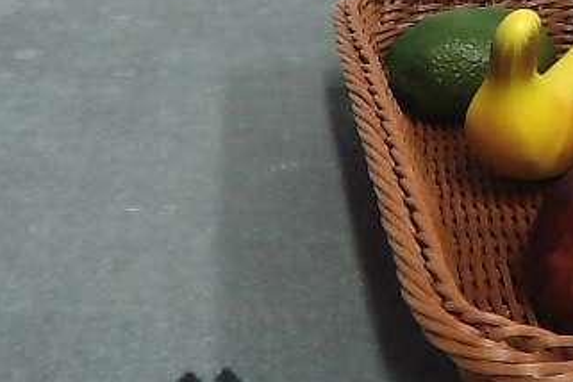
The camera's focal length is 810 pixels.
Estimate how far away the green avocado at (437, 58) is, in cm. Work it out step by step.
Actual size ≈ 5.6 cm
Endpoints: (415, 114), (459, 7)
Size in the image = √((459 - 415)² + (114 - 7)²) = 116 px
Distance from the camera = focal length · actual size / size in the image = 810 · 5.6 / 116 = 39.1 cm
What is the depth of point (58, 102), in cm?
47.4
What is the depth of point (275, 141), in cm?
42.7
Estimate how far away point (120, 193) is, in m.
0.388
